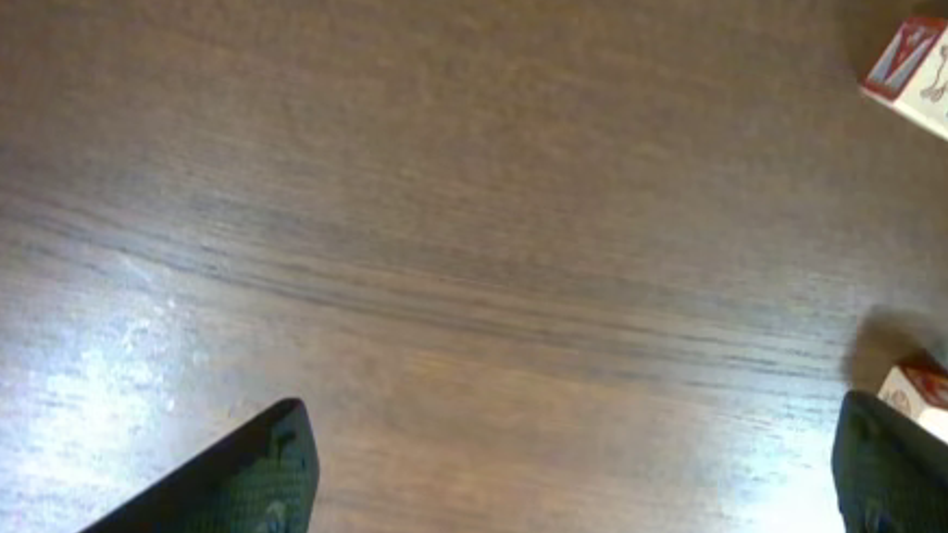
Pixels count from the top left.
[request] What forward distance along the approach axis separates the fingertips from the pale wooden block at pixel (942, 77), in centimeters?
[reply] 14.3 centimeters
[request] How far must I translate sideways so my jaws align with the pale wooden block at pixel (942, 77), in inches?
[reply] Right by 4.5 inches
